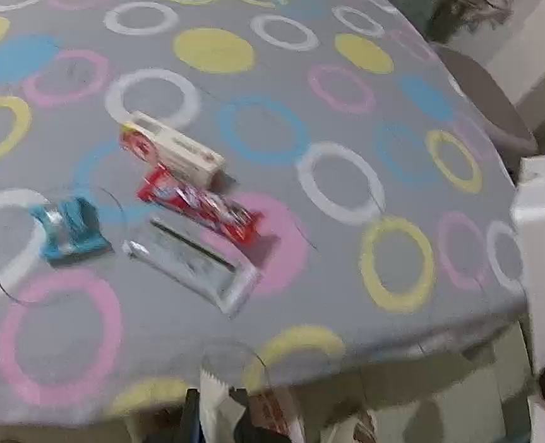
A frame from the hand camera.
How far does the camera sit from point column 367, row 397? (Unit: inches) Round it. Point column 367, row 397 sits about 30 inches away.
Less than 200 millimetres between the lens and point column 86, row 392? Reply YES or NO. NO
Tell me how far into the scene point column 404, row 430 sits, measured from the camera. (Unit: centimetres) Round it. It's about 77 centimetres away.
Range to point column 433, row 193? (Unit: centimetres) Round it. It's about 47 centimetres away.
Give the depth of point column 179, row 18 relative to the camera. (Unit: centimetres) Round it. Depth: 51 centimetres.
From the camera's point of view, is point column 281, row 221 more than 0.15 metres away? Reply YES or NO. YES
